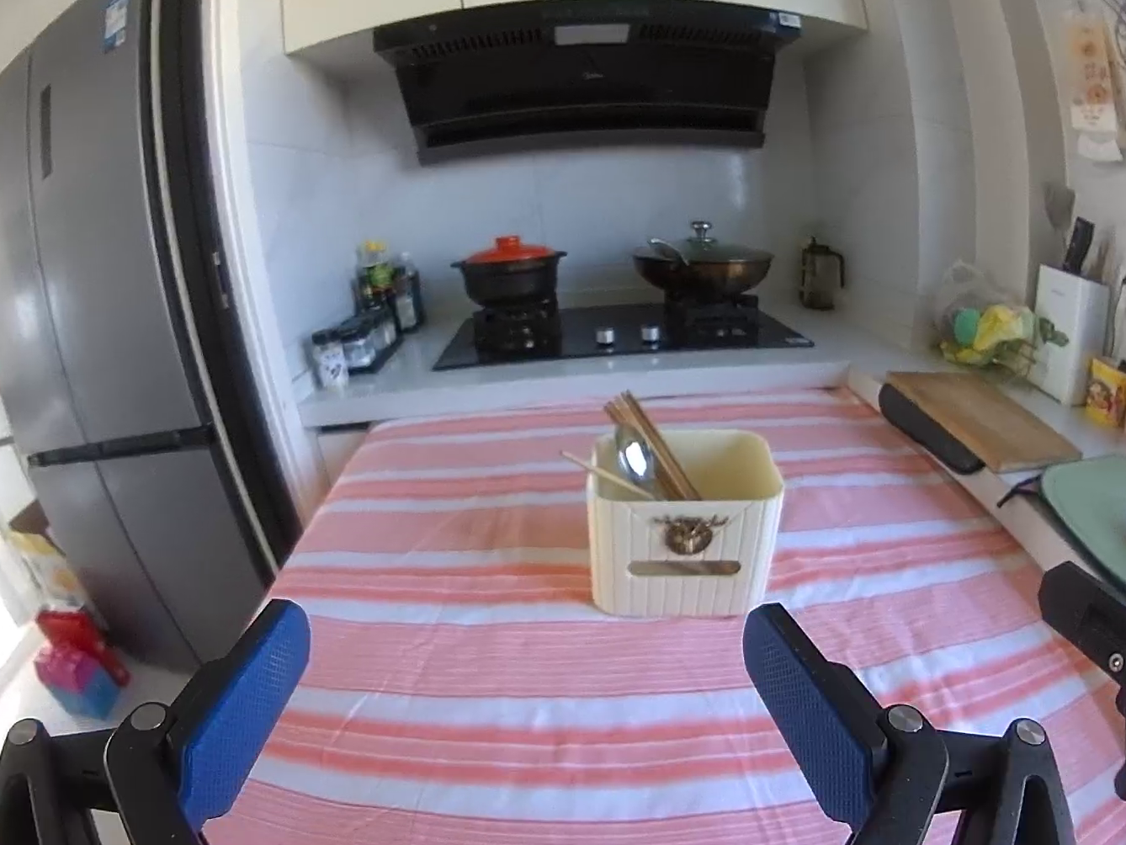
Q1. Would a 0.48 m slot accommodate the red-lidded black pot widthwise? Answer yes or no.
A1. yes

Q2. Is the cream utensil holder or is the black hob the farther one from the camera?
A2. the black hob

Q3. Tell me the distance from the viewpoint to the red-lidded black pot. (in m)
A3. 1.01 m

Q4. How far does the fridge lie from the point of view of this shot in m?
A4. 0.83 m

